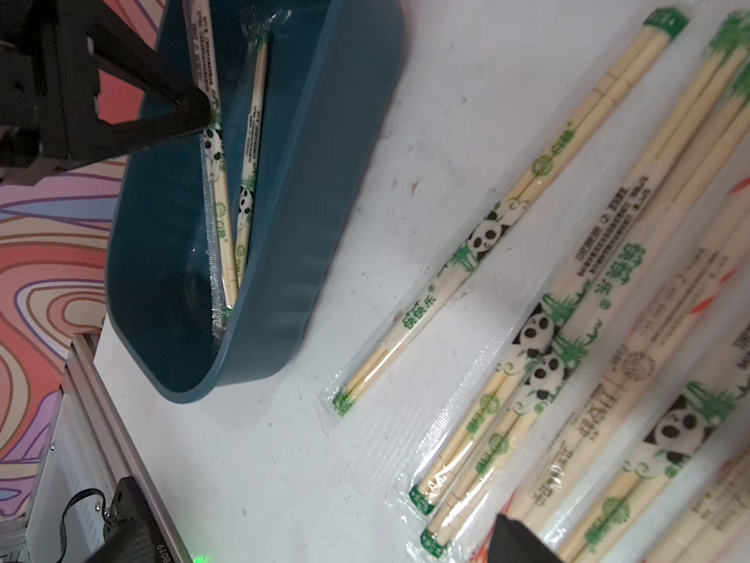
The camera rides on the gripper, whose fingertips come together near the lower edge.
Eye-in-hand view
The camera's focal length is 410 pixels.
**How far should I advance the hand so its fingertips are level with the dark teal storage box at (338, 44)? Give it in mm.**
144 mm

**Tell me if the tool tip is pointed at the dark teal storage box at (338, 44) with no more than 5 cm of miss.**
no

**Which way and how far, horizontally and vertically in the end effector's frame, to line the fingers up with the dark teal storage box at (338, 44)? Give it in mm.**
right by 3 mm; up by 105 mm

